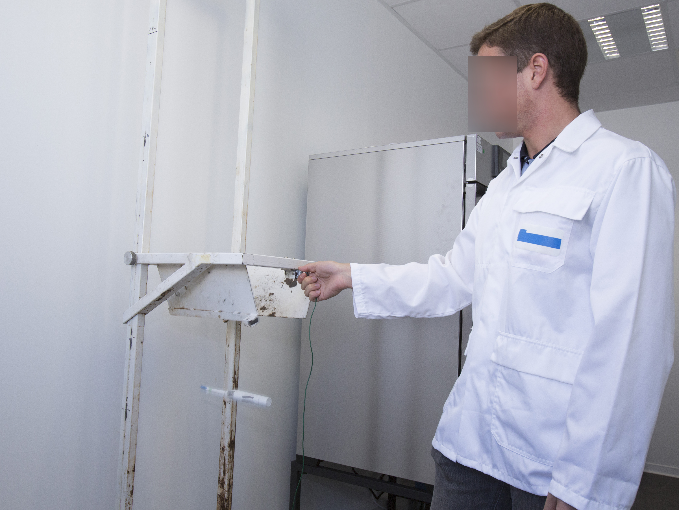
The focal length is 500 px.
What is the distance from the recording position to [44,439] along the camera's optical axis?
1.27m

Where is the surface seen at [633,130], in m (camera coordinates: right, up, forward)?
(2.22, 0.93, 3.75)

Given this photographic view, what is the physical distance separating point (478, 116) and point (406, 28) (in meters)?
2.07

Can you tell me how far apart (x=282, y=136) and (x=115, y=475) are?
1.34 metres

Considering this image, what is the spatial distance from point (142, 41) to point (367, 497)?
2119 millimetres

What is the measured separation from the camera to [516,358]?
2.79 ft

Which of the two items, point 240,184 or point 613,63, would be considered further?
point 613,63

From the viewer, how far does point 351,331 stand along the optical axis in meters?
1.87

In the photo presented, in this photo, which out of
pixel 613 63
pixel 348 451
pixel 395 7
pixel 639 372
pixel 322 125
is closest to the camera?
pixel 639 372

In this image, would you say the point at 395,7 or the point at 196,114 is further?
the point at 395,7

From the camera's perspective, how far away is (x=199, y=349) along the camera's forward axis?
1684 millimetres

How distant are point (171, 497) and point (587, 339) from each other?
1383mm

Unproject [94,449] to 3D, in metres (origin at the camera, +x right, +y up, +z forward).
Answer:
(-0.68, -0.54, 1.37)

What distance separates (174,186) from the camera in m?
1.60

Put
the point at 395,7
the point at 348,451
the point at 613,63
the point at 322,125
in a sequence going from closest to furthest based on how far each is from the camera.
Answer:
the point at 348,451 → the point at 322,125 → the point at 395,7 → the point at 613,63

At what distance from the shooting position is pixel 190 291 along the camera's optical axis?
130 centimetres

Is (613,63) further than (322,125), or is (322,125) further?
(613,63)

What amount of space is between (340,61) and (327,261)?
132 centimetres

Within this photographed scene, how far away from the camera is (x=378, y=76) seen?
2.65 m

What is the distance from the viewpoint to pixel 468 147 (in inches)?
66.6

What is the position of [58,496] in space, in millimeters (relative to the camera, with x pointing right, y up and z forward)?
(-732, -628, 1292)

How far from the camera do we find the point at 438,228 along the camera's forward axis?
1727 millimetres

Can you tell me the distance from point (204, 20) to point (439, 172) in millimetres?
954
